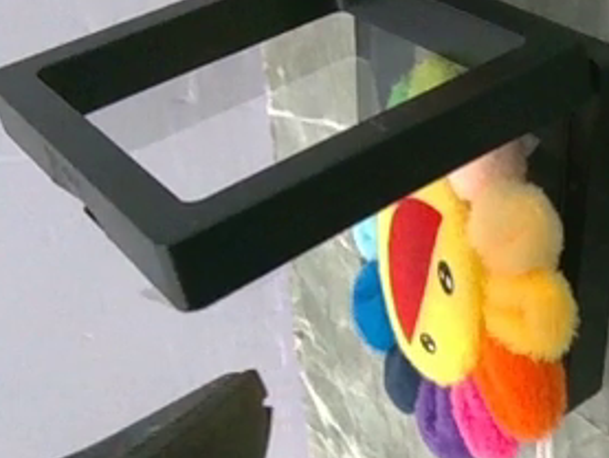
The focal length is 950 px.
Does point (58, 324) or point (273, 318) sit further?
point (273, 318)

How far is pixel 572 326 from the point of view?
145mm

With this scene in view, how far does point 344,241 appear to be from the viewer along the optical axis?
9.98 inches

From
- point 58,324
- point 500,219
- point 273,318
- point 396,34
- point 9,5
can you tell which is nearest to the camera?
point 500,219

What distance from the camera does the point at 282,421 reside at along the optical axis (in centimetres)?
31.3

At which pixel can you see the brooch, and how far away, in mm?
(467, 307), 154 mm

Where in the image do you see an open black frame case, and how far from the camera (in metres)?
(280, 188), 0.121 metres

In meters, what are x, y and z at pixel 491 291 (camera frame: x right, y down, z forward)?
(0.030, 0.010, 0.150)

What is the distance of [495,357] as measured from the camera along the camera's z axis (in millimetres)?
152

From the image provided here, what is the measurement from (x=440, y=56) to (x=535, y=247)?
1.56 inches

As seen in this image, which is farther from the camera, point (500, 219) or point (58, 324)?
point (58, 324)

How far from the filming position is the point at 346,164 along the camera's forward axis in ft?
0.405

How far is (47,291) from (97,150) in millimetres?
137

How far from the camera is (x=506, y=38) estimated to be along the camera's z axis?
0.481ft

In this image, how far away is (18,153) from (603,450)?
15.7 centimetres

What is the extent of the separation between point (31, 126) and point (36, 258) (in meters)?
0.120

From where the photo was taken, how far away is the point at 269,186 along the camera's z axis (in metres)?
0.122

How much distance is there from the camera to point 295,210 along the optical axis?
0.398 ft

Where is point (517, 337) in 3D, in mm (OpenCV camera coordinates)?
(33, 17, 147)
